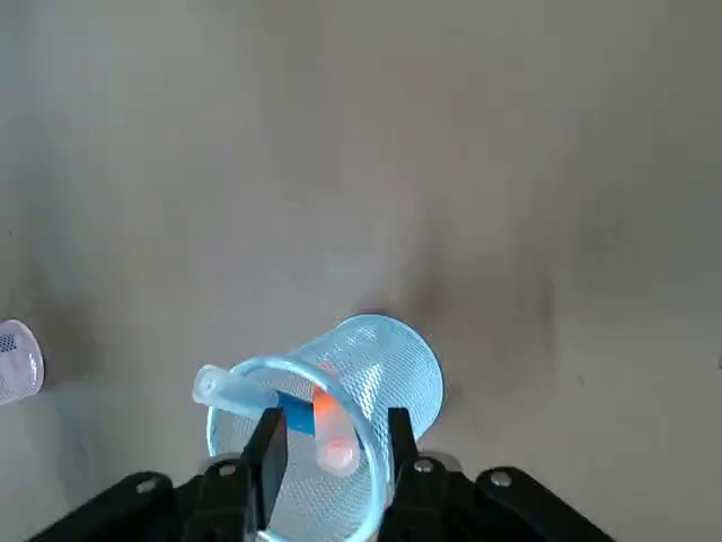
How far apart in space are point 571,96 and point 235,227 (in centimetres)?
21.4

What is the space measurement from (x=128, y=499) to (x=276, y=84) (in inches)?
9.46

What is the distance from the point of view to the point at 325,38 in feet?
0.823

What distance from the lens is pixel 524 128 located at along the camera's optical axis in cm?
21.2

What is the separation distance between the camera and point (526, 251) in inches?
8.65

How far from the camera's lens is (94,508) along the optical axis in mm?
94

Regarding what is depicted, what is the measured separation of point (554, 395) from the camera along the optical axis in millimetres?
223

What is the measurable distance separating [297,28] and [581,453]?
0.930 ft

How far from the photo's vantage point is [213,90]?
0.954 ft

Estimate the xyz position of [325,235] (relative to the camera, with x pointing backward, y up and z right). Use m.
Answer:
(-0.269, 0.023, -0.023)

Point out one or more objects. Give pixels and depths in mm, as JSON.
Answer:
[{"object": "bright-blue pen", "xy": [296, 412], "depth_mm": 195}, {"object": "orange pencil", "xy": [331, 428], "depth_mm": 173}]

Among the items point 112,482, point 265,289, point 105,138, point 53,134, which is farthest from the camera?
point 112,482

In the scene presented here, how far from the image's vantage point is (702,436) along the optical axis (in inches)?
7.79

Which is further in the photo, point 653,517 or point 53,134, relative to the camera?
point 53,134

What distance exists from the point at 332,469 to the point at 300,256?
143 mm

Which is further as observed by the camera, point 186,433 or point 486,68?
point 186,433

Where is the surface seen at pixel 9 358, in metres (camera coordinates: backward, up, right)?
(-0.412, -0.081, -0.336)

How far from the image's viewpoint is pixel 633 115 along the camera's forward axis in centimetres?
19.2
